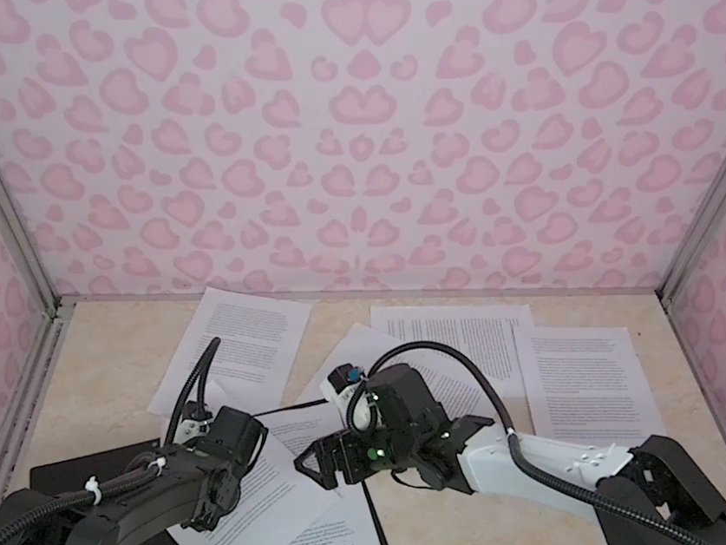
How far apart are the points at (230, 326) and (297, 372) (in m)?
0.167
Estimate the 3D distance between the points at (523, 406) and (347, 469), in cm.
39.8
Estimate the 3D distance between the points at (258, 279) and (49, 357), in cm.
40.3
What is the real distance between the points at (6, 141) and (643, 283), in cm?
116.1
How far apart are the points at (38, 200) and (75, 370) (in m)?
0.295
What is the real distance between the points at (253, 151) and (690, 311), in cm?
86.0
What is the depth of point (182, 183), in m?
1.083
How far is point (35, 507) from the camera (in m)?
0.494
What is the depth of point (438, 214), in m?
1.134
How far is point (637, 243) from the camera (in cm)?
119.0
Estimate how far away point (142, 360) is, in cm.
114.5
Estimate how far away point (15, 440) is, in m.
1.066
